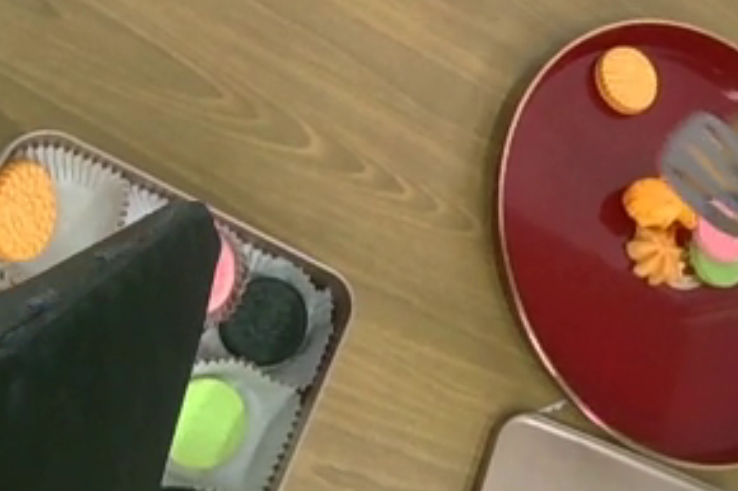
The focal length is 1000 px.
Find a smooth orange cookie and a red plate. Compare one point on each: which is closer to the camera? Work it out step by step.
Smooth orange cookie: at (21, 202), depth ~ 46.3 cm
Red plate: at (693, 377), depth ~ 64.9 cm
Comparison: 46.3 < 64.9
Closer to the camera: smooth orange cookie
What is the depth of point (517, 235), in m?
0.62
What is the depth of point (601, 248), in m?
0.65
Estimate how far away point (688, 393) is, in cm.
64.3
